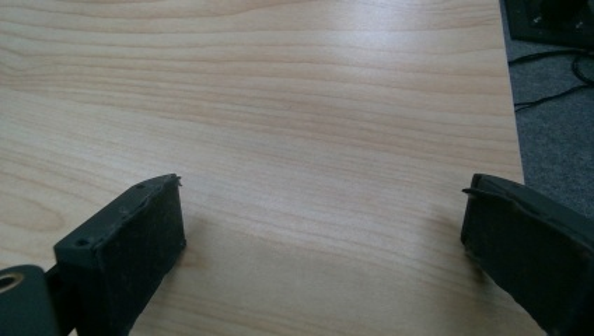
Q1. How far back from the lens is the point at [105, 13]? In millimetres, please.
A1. 152

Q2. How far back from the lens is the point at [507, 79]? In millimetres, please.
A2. 133

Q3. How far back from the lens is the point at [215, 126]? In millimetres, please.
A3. 123

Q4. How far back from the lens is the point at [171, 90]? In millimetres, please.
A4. 131

